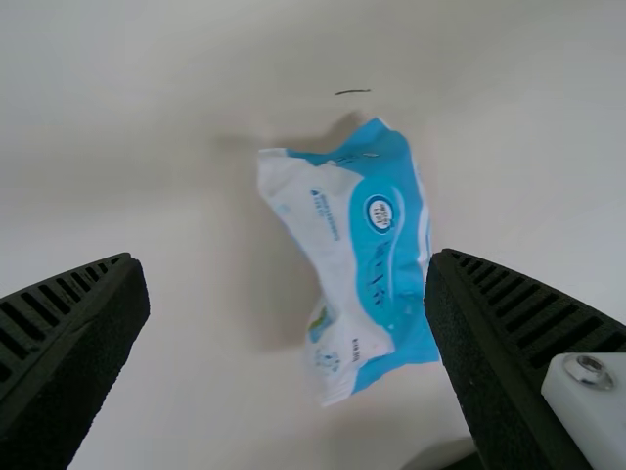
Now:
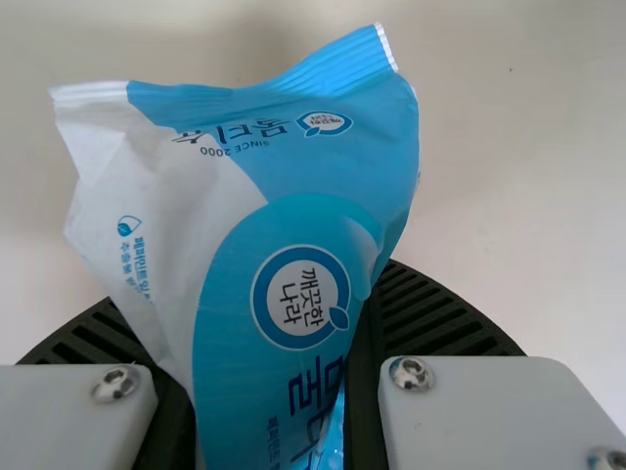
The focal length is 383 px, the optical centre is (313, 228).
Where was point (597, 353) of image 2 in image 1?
[584, 211]
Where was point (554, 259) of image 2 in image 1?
[536, 155]
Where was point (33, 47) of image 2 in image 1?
[197, 103]
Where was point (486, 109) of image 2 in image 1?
[464, 72]
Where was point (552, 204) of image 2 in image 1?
[523, 120]
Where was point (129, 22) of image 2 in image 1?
[246, 75]
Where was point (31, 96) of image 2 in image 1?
[201, 132]
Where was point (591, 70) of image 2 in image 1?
[520, 33]
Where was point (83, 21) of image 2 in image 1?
[221, 81]
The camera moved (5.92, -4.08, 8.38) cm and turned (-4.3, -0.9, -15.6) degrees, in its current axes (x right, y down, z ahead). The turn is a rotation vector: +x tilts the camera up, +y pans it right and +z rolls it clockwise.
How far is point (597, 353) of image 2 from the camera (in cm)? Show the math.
Same point in image 1: (584, 211)
Lens distortion: small
With the camera's turn undone = (584, 211) rotated by (4.3, 0.9, 15.6) degrees = (591, 257)
Shift in y = 257 − 353 = -96 px
Pixels from centre = 257 − 228 = 29 px
Depth = (focal length × move down − pixels from centre × move ahead) / shift = (383 × (-4.08) − 29 × 8.38) / (-96) = (-1562.64 − 243.02) / (-96) = -1805.66 / (-96) = 18.8 cm
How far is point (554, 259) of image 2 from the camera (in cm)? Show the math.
Same point in image 1: (536, 155)
Lens distortion: small
With the camera's turn undone = (536, 155) rotated by (4.3, 0.9, 15.6) degrees = (562, 190)
Shift in y = 190 − 259 = -69 px
Pixels from centre = 190 − 228 = -38 px
Depth = (focal length × move down − pixels from centre × move ahead) / shift = (383 × (-4.08) − (-38) × 8.38) / (-69) = (-1562.64 − (-318.44)) / (-69) = -1244.2 / (-69) = 18.0 cm
